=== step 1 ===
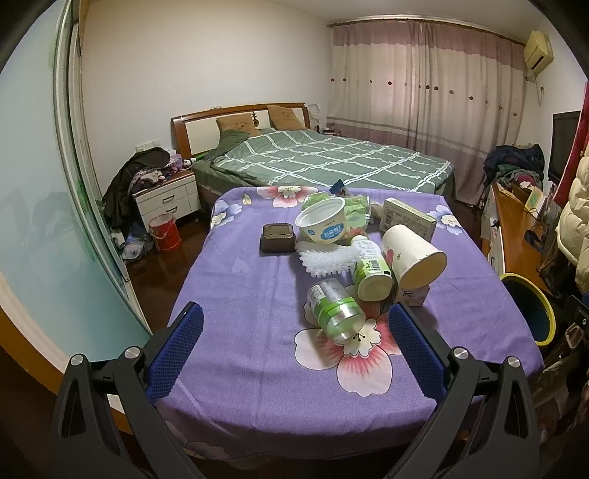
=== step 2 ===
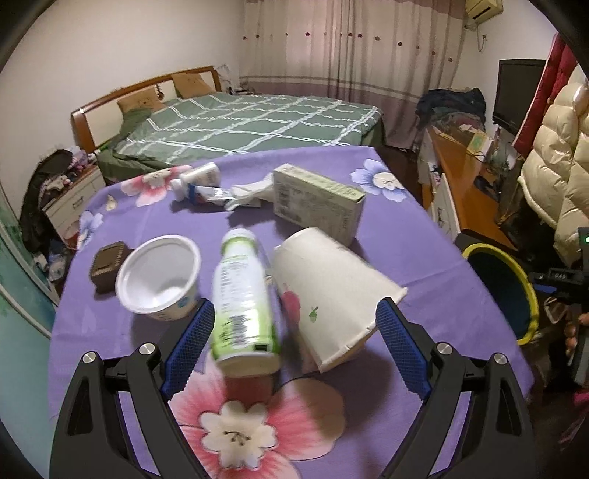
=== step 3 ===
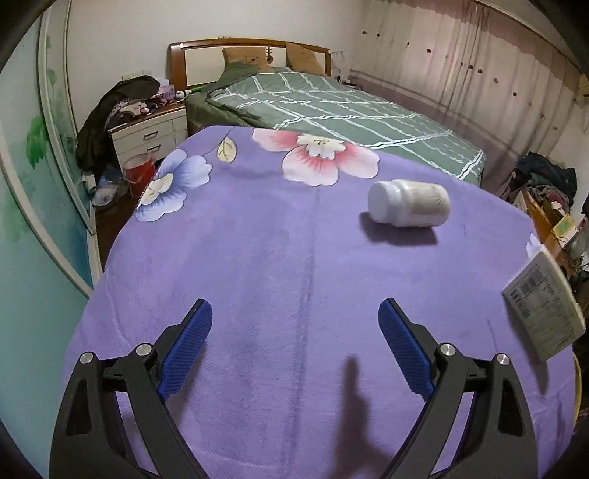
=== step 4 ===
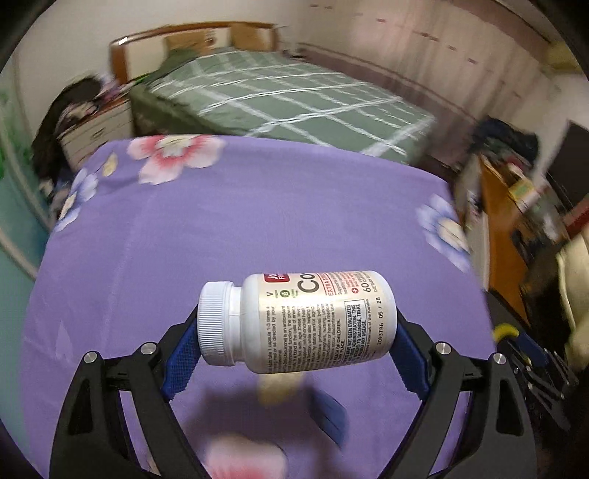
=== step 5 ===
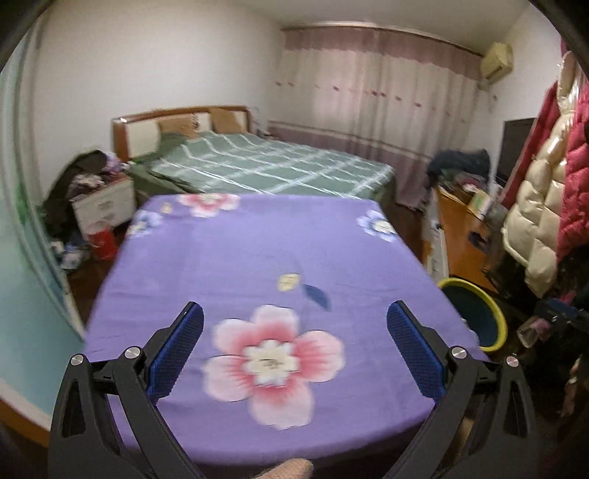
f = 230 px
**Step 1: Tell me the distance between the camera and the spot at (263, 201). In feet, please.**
Estimated at 2.0ft.

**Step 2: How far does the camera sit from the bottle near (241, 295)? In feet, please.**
0.6ft, roughly.

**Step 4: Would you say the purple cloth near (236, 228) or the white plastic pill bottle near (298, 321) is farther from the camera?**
The purple cloth sits farther back.

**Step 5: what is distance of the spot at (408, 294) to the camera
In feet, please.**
Roughly 1.2ft from the viewpoint.

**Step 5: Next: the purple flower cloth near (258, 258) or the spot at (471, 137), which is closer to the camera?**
It looks like the purple flower cloth near (258, 258) is nearer.

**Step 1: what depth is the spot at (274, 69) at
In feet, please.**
Roughly 7.5ft.

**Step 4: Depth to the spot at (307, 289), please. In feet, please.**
Roughly 0.3ft from the viewpoint.

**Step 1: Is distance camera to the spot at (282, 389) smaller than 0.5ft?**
no

